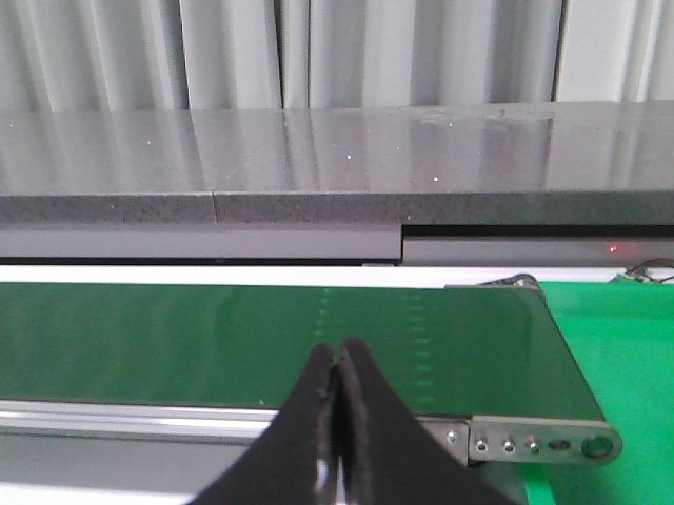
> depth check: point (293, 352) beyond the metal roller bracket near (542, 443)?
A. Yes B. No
A
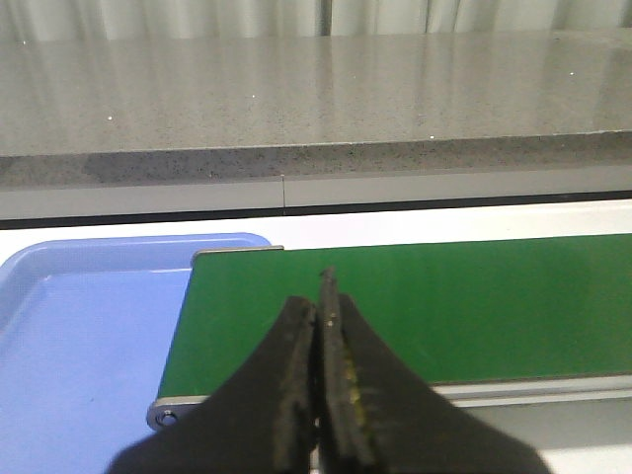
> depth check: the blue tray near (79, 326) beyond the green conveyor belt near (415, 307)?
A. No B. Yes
B
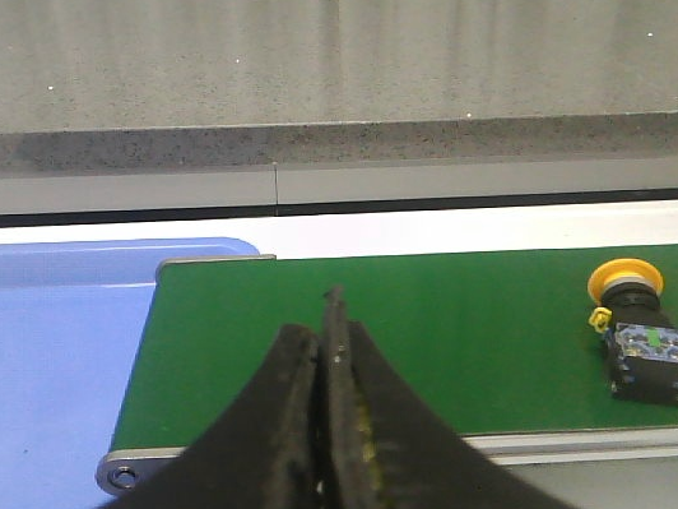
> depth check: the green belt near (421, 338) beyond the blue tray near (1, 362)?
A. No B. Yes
A
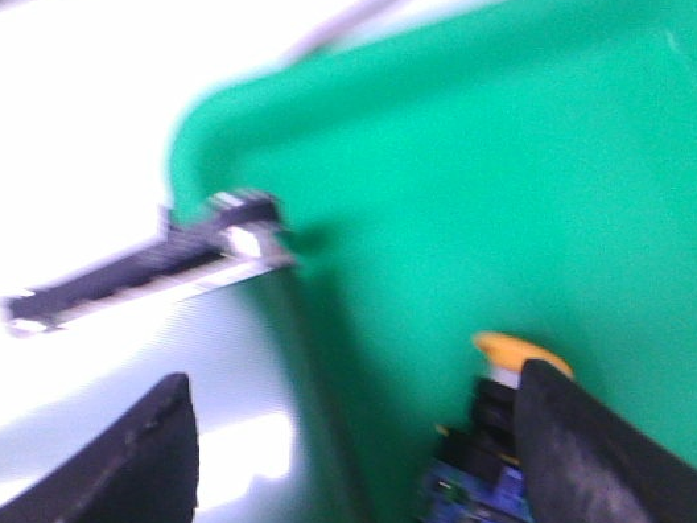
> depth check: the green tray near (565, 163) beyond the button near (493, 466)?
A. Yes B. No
A
